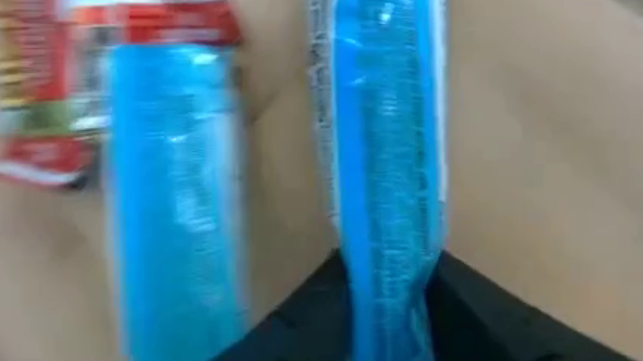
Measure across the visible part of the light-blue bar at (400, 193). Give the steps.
Real size ≈ 2.2 cm
Opposite edges: (331, 195), (446, 192)
Size in the image = √((446 − 331)² + (195 − 192)²) = 115 px
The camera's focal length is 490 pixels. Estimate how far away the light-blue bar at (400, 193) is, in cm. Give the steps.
Depth = focal length × real size ÷ size in the image = 490 × 2.2 ÷ 115 = 9.4 cm
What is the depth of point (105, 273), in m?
0.137
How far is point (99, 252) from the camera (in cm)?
13.8
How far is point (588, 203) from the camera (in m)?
0.107
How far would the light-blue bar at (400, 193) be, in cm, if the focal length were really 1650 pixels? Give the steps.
Depth = focal length × real size ÷ size in the image = 1650 × 2.2 ÷ 115 = 31.6 cm
